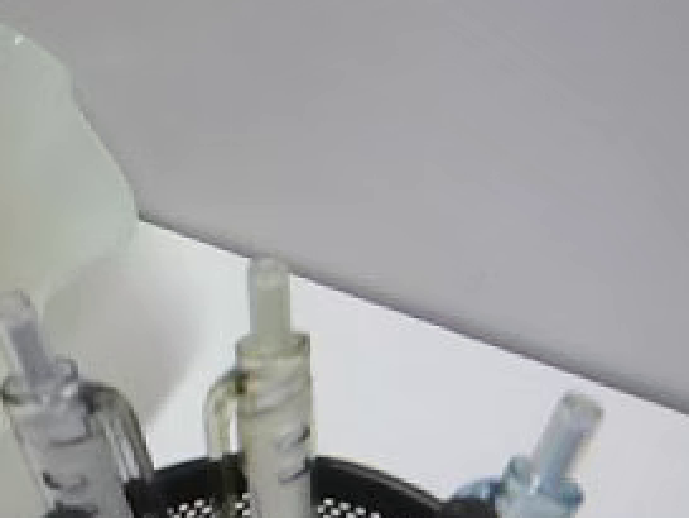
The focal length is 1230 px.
Guess how far point (665, 430) is from the lens. 31.7 cm
Which one is closer to the lens, point (213, 157) or point (642, 44), in this image? point (642, 44)
Between point (372, 279) and point (256, 109), how far is it? 5.8 cm
What depth would a depth sensor at the camera report for point (256, 109)? 32.9 cm
Tell me the distance between the camera and point (523, 264). 32.1 cm
